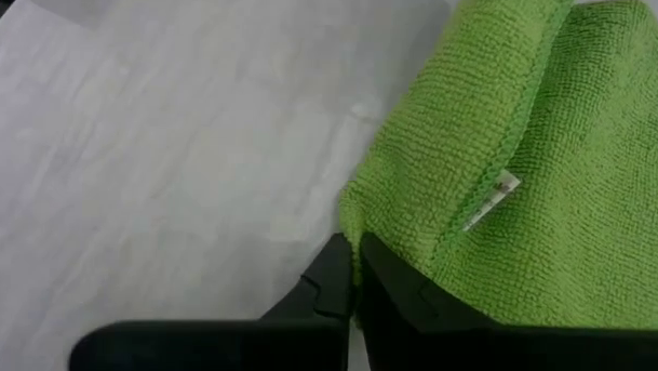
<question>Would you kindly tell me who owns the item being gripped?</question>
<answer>Sorry, the photo can't tell me that.</answer>
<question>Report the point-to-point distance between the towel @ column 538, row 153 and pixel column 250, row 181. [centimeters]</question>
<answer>9.9cm</answer>
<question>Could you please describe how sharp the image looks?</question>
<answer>Somewhat soft and slightly blurry.</answer>
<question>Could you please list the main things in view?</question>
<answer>Green cloth, white tag, black gripper, pale surface.</answer>
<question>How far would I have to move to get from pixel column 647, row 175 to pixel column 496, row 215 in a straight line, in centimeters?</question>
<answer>6.6cm</answer>
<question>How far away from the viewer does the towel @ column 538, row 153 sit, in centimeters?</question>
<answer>12.2cm</answer>
